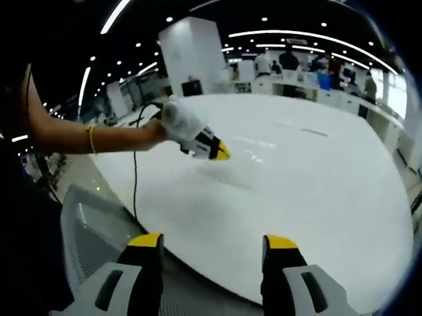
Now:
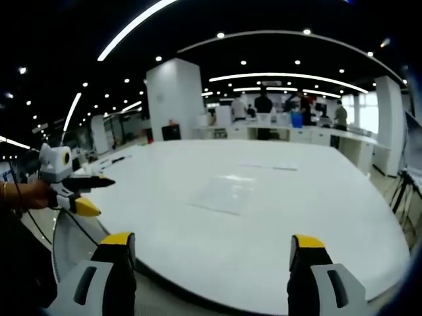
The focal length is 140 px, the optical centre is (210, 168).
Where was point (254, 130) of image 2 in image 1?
[279, 86]
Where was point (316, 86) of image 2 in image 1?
[345, 52]
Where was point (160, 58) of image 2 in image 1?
[171, 18]
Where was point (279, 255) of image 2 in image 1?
[297, 238]
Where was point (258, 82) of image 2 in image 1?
[283, 39]
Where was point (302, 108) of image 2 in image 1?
[330, 71]
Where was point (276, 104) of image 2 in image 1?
[302, 63]
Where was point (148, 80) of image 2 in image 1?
[162, 41]
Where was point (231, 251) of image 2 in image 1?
[246, 226]
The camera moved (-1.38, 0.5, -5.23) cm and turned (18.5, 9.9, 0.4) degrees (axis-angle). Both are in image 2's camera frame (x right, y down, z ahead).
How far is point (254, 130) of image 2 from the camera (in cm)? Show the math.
Same point in image 1: (279, 86)
Lens distortion: too large to triangulate
Depth ≈ 271.7 cm
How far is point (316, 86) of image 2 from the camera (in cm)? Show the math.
Same point in image 1: (345, 52)
Lens distortion: too large to triangulate
Depth ≈ 393.5 cm
